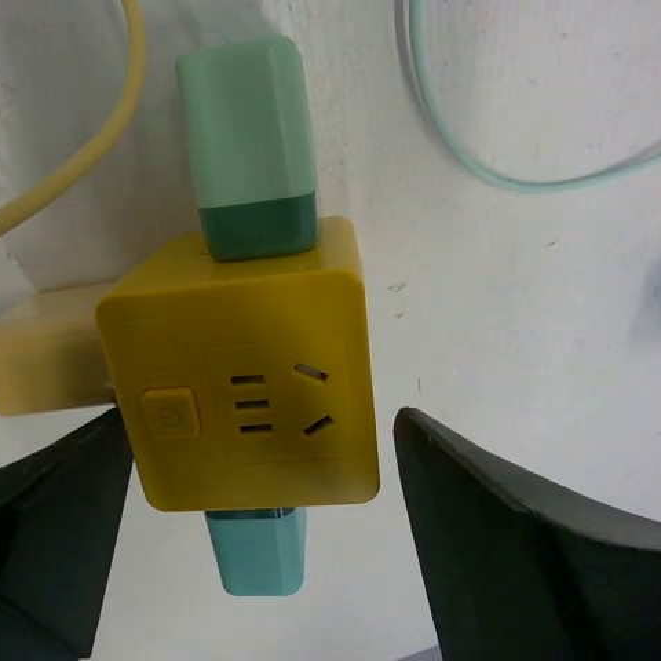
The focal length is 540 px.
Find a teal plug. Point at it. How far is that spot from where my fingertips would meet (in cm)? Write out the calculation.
Where the fingertips would meet: at (260, 404), depth: about 14.9 cm
Teal plug: at (244, 90), depth: about 10.7 cm
Forward = object depth - fingertip depth = 10.7 - 14.9 = -4.2 cm
Right of the fingertips: about -0.3 cm
Down from the fingertips: about -6.7 cm
Distance = sqrt(forward^2 + right^2 + down^2) = sqrt((-4.2)^2 + (-0.3)^2 + (-6.7)^2) = 7.9 cm
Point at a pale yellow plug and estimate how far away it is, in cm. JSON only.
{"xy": [39, 357], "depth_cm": 14.0}
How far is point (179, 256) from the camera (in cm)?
13.9
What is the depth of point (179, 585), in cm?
33.6
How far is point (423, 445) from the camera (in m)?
0.102
